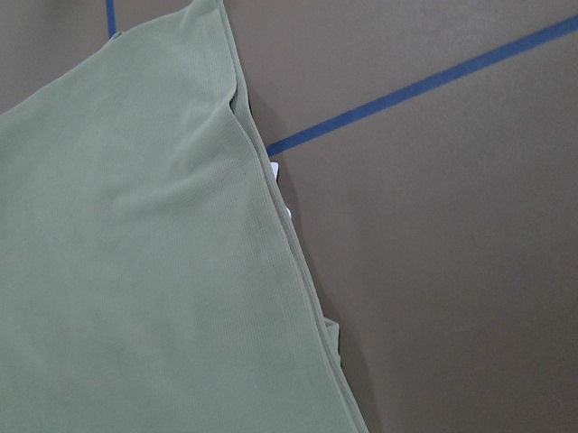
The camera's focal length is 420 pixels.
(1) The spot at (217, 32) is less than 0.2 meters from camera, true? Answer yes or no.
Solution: No.
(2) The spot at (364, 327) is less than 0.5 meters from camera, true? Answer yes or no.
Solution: Yes.
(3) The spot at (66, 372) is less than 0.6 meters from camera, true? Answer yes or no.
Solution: Yes.
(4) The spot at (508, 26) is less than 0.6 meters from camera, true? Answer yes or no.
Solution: Yes.
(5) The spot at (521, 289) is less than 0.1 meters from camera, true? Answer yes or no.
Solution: No.
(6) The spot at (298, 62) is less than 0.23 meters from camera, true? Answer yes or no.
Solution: No.
